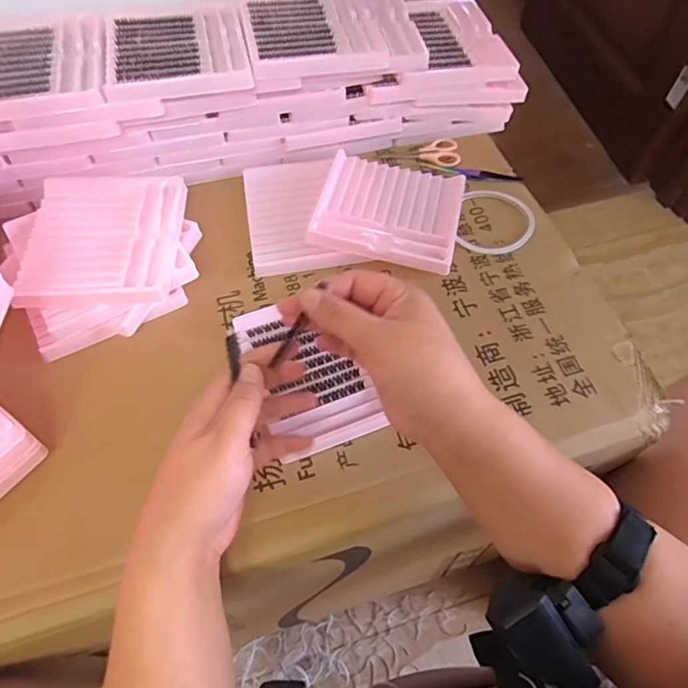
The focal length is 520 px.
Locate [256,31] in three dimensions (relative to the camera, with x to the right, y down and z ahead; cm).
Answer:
(-9.0, -32.1, 53.7)

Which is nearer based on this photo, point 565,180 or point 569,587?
point 569,587

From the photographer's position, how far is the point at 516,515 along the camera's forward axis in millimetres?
312

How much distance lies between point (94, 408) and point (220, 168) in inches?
11.70

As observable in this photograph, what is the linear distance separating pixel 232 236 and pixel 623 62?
1.372m

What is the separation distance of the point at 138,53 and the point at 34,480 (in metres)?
0.401

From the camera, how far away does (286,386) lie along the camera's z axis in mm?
398

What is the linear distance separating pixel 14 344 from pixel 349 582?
2.045ft

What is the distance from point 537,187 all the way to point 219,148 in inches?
42.86

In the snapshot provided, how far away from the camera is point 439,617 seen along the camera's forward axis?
833 mm

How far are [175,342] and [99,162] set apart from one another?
215 mm

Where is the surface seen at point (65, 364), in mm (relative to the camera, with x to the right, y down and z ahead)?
(-247, 19, 465)

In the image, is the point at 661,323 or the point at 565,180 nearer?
the point at 661,323

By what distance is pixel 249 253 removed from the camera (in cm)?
53.2

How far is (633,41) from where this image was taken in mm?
1335

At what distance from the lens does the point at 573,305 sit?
48.7 cm

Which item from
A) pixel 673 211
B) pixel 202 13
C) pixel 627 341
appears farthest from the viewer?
pixel 673 211

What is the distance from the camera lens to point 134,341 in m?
0.480

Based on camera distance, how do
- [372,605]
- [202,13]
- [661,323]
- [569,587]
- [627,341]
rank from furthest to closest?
1. [661,323]
2. [372,605]
3. [202,13]
4. [627,341]
5. [569,587]

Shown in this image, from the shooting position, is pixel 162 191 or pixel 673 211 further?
pixel 673 211

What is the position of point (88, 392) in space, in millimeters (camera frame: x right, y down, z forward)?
(-220, 41, 449)

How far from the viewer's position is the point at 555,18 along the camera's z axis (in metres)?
1.582

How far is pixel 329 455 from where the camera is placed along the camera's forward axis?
1.378 feet
